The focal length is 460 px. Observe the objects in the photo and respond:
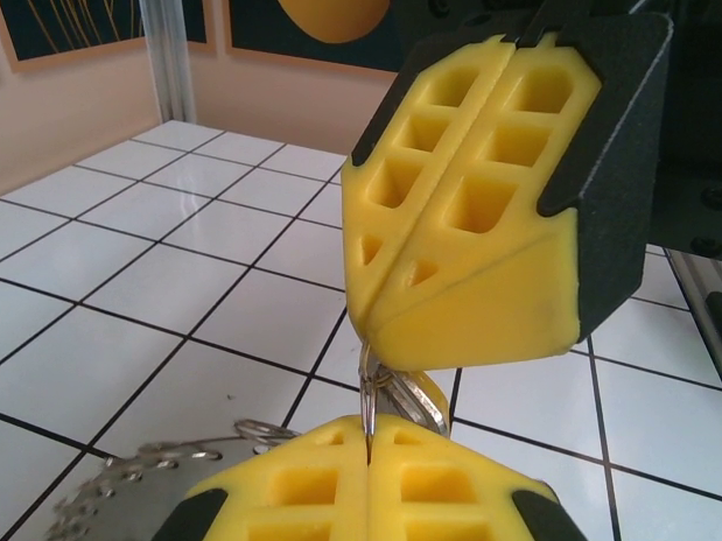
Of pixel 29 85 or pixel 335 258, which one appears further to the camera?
pixel 29 85

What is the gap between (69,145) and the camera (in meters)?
0.595

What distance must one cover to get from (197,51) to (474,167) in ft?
2.468

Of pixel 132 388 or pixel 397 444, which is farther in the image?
pixel 132 388

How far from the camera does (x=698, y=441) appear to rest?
308 mm

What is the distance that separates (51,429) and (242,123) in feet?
1.890

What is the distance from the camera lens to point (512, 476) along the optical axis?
6.8 cm

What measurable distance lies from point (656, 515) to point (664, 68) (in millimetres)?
285

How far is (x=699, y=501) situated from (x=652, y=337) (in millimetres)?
152

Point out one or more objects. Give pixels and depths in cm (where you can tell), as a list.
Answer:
- keyring (411, 399)
- aluminium post (166, 46): 69.1 cm
- brass-headed key (433, 392)
- small thin metal ring (370, 399)

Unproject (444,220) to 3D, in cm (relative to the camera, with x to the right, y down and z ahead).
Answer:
(1.5, -0.9, 8.0)

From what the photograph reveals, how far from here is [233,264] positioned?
16.77 inches

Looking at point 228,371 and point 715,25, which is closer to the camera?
point 715,25

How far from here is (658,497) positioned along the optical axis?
0.894ft

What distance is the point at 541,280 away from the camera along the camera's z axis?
73mm

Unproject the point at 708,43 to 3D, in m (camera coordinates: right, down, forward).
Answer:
(0.069, -0.045, 0.091)

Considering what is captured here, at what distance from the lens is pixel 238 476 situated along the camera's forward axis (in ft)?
0.223

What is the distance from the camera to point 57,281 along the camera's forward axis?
38.5 cm
